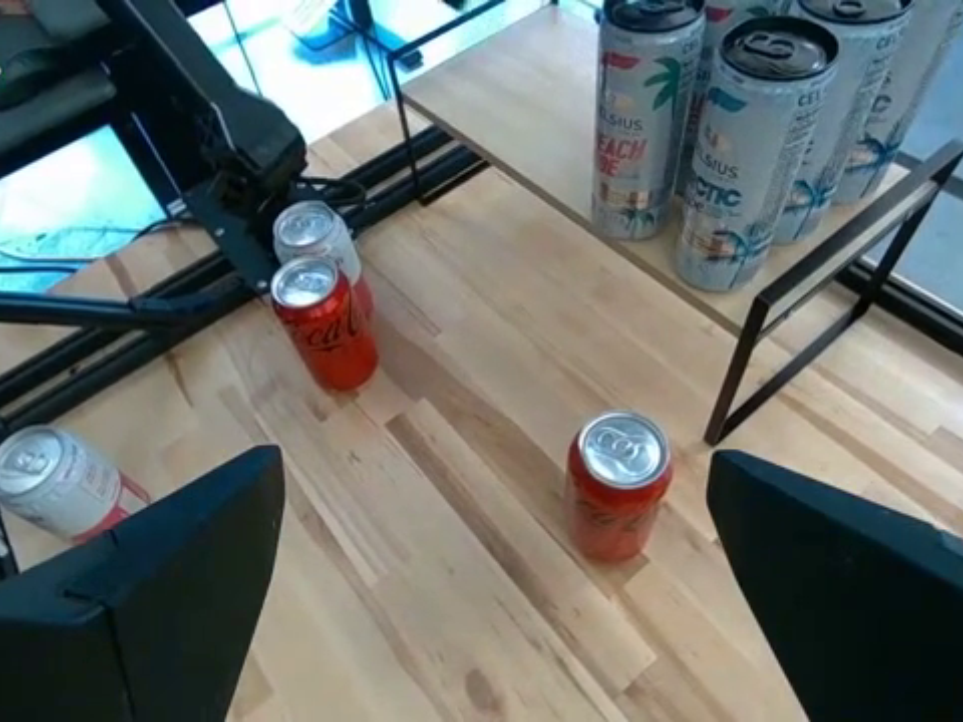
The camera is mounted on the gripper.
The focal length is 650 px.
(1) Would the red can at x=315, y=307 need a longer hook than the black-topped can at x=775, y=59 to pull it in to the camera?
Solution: Yes
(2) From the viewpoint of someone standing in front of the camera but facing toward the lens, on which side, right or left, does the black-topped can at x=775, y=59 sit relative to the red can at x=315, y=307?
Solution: Left
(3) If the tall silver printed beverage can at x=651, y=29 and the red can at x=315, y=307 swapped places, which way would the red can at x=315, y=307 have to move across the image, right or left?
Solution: Right
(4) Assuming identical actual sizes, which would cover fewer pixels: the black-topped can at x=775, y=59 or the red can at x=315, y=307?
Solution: The red can
